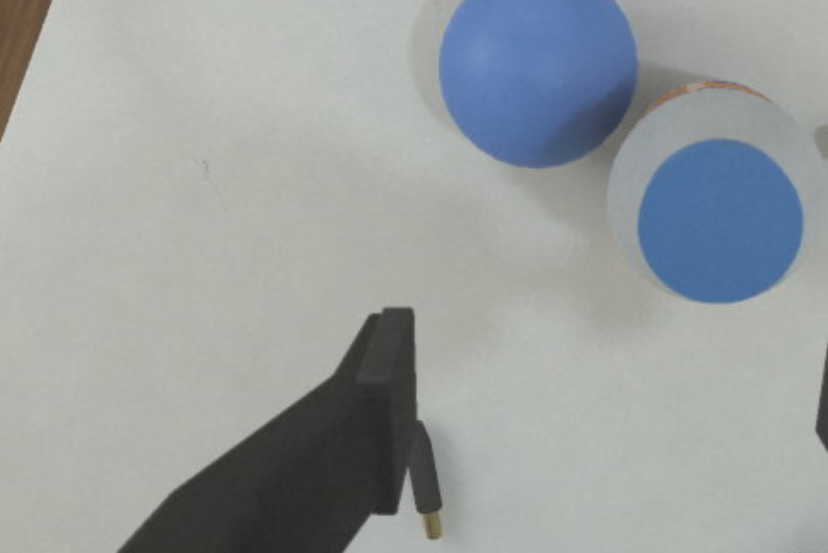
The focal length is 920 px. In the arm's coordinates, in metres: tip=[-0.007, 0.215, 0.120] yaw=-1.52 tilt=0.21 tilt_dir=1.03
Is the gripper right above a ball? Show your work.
Ball: pixel (538, 65)
Where the gripper would land: (645, 248)
Gap right in the picture: about -0.025 m
Gap up in the picture: about 0.054 m
Picture right, in the arm's axes = (cos(yaw), sin(yaw)) = (cos(-1.52), sin(-1.52)) = (0.051, -0.999)
Picture up, in the arm's axes = (-sin(yaw), cos(yaw)) = (0.999, 0.051)
Move = gap right * picture right + gap up * picture up = -0.025 * (0.051, -0.999) + 0.054 * (0.999, 0.051) = (0.053, 0.028) m
New position = tip + move = (-0.007, 0.215) + (0.053, 0.028) = (0.046, 0.243) m
Distance to move = sqrt(0.053^2 + 0.028^2) = 0.060 m
Lined up (within 0.02 m)? 0.060 >= 0.02, so no
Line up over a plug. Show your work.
Plug: pixel (425, 482)
Where the gripper would land: (645, 248)
Gap right in the picture: about -0.066 m
Gap up in the picture: about -0.081 m
Picture right, in the arm's axes = (cos(yaw), sin(yaw)) = (cos(-1.52), sin(-1.52)) = (0.051, -0.999)
Picture up, in the arm's axes = (-sin(yaw), cos(yaw)) = (0.999, 0.051)
Move = gap right * picture right + gap up * picture up = -0.066 * (0.051, -0.999) + (-0.081) * (0.999, 0.051) = (-0.084, 0.062) m
New position = tip + move = (-0.007, 0.215) + (-0.084, 0.062) = (-0.091, 0.277) m
Distance to move = sqrt((-0.084)^2 + 0.062^2) = 0.104 m
Lined up before the move (within 0.02 m)? 0.104 >= 0.02, so no
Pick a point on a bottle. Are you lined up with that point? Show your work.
Bottle: pixel (716, 194)
Where the gripper would land: (645, 248)
Gap right in the picture: about 0.016 m
Gap up in the picture: about 0.032 m
Picture right, in the arm's axes = (cos(yaw), sin(yaw)) = (cos(-1.52), sin(-1.52)) = (0.051, -0.999)
Picture up, in the arm's axes = (-sin(yaw), cos(yaw)) = (0.999, 0.051)
Move = gap right * picture right + gap up * picture up = 0.016 * (0.051, -0.999) + 0.032 * (0.999, 0.051) = (0.033, -0.014) m
New position = tip + move = (-0.007, 0.215) + (0.033, -0.014) = (0.026, 0.201) m
Distance to move = sqrt(0.033^2 + (-0.014)^2) = 0.036 m
Lined up (within 0.02 m)? 0.036 >= 0.02, so no
